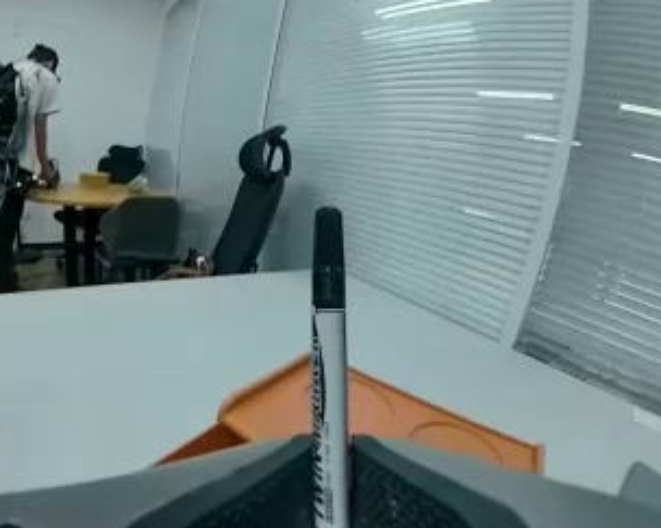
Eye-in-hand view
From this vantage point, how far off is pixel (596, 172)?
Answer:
512 millimeters
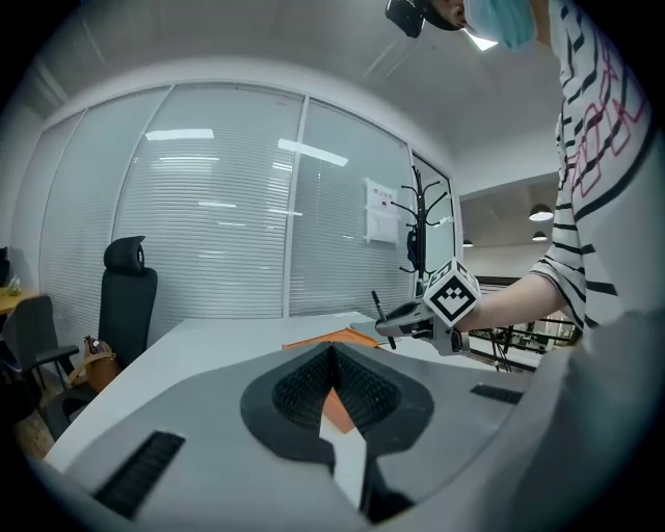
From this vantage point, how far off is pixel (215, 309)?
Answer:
707 millimeters
